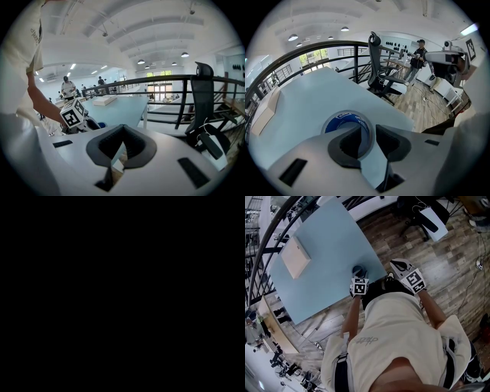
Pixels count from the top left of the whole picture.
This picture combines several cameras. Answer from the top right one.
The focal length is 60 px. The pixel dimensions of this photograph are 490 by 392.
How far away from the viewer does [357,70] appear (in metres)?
0.976

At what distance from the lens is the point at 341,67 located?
5.673 meters

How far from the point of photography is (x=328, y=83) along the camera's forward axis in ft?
0.855

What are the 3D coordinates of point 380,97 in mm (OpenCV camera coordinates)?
(247, -10, 1133)

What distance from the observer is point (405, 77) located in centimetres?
178.2

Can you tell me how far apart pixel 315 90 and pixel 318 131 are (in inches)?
7.95

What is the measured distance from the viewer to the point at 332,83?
26.2 centimetres

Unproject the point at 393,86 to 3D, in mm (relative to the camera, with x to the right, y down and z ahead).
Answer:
(344, -148, 714)

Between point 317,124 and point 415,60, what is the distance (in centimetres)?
218.7

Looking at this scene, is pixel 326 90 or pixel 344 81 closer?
pixel 326 90

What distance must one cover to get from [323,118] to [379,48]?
1.491 metres

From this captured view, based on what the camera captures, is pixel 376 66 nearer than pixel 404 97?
Yes

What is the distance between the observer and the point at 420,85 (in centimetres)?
208.3

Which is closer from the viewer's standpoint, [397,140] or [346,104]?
[397,140]

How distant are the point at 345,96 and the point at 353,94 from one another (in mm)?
33

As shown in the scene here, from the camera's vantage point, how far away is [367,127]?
95 mm

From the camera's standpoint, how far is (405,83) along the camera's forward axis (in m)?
1.863
